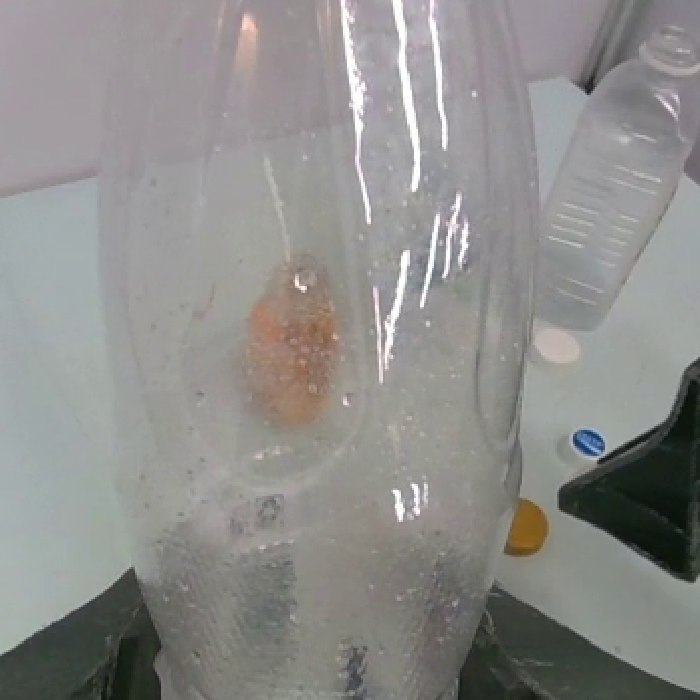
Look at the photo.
Sweeping a ruler's edge top-to-bottom across the picture, which object does it meet first, the white cap near <553, 350> or the bottle near <640, 124>? Answer in JSON. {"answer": "the bottle"}
Which side should I shove the white cap near <553, 350> from, right or left, so it slides out of the frame across the more distant side edge? Answer in JSON. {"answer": "right"}
Hooking the white cap near <553, 350> and towing it leftward across the picture would take it which way, away from the centre or toward the centre? Answer in JSON. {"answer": "toward the centre"}
Printing this photo line by line beginning at the top, would the white cap near <553, 350> start printing later than the bottle near <640, 124>? Answer in JSON. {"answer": "yes"}
